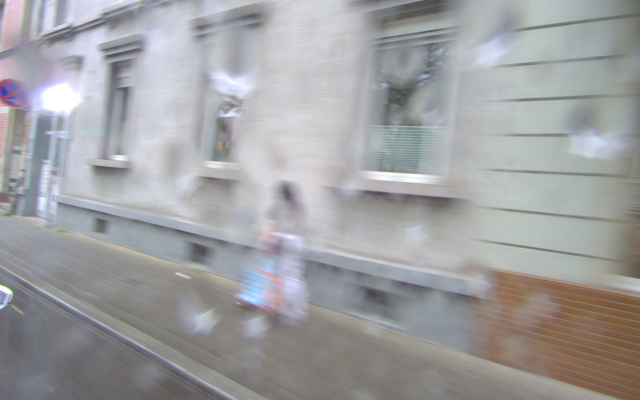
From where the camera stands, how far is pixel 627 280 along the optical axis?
9.34 ft

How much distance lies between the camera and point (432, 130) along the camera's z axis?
3.97 m

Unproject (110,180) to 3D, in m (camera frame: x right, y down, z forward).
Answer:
(-4.47, -0.59, 6.98)

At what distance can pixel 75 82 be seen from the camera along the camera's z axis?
792 cm

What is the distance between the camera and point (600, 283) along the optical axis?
115 inches

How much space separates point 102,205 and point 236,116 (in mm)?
3544

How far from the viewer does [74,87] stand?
7.95 m

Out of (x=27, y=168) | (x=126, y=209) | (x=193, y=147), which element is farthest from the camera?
(x=27, y=168)

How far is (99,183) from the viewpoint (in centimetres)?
720

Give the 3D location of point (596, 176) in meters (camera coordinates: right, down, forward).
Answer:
(2.50, -0.28, 2.99)

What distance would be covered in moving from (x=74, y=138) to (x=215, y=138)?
444cm

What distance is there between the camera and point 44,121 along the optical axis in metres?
9.12

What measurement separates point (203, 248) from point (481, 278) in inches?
166

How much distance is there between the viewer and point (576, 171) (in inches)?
120

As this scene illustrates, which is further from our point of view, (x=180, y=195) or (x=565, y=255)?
(x=180, y=195)

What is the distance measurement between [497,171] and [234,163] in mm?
6461

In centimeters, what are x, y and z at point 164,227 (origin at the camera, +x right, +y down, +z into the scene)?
(-280, 32, 587)

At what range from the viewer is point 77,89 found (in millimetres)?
7909

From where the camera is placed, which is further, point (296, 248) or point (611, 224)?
point (296, 248)

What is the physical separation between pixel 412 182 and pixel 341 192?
875 mm

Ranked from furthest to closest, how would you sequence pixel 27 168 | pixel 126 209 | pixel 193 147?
pixel 27 168, pixel 126 209, pixel 193 147

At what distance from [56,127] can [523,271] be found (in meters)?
11.2

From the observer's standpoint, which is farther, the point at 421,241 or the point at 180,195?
the point at 180,195
